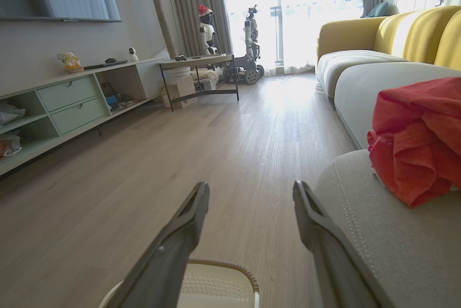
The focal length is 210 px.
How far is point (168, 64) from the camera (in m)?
2.05
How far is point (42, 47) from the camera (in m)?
1.57
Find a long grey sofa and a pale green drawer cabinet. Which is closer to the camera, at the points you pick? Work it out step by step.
Long grey sofa: pixel (361, 90), depth ~ 102.0 cm
Pale green drawer cabinet: pixel (68, 101), depth ~ 140.7 cm
Compare the depths: 102.0 < 140.7
Closer: long grey sofa
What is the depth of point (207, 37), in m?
3.01
